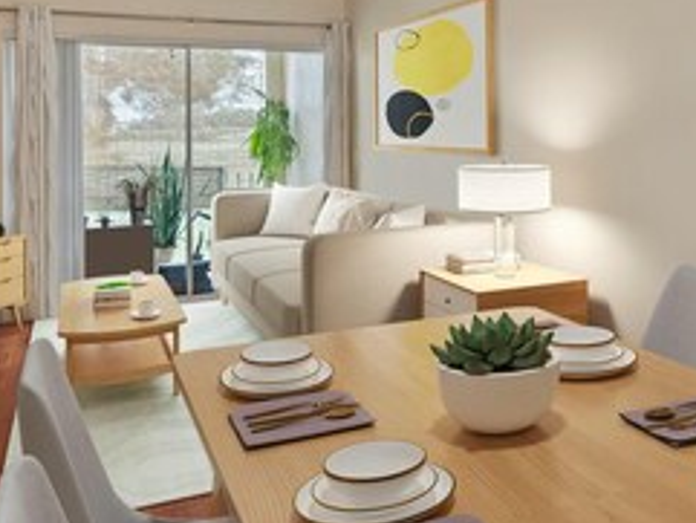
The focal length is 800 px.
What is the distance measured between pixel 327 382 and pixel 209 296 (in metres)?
4.93

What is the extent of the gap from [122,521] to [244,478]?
0.55m

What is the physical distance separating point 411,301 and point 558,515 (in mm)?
2635

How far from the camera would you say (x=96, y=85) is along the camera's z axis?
20.7 ft

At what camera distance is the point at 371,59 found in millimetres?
5646

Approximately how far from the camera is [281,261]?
4855 mm

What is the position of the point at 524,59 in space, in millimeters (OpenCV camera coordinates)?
(863, -984, 3713)

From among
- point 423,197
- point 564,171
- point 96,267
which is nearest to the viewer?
point 564,171

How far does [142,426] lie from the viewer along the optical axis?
12.3 feet

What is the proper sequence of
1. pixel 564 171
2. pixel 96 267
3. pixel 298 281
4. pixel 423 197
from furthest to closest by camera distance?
1. pixel 96 267
2. pixel 423 197
3. pixel 298 281
4. pixel 564 171

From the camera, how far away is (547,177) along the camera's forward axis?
10.6ft

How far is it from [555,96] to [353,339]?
191cm

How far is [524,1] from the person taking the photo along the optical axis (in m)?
3.67

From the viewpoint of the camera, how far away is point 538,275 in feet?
11.1

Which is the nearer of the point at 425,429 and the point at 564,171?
the point at 425,429

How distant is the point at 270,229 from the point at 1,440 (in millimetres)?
2692

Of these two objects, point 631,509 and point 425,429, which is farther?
point 425,429

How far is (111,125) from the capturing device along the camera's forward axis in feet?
21.1

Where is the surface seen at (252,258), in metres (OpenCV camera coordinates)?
(-0.55, -0.05, 5.08)

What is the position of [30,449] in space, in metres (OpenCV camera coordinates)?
(-0.51, 0.29, 1.46)

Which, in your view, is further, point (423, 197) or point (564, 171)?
point (423, 197)

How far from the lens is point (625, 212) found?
3.06 meters

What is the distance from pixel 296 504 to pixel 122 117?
5.68 meters
